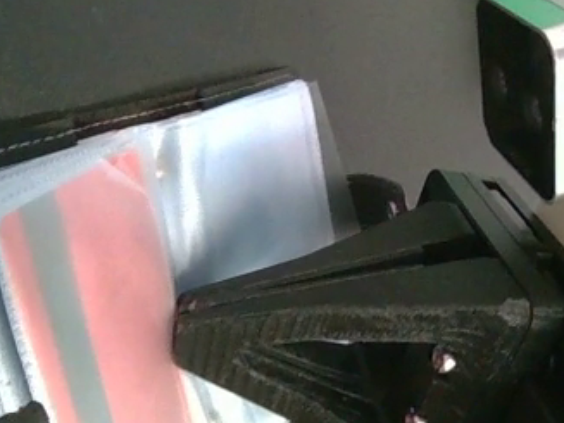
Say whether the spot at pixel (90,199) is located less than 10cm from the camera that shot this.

no

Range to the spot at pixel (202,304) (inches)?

6.3in or so.

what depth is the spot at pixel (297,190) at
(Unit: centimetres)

Approximately 20.9cm.

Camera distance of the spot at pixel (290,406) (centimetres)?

About 16.8cm from the camera.

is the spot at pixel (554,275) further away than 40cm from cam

no

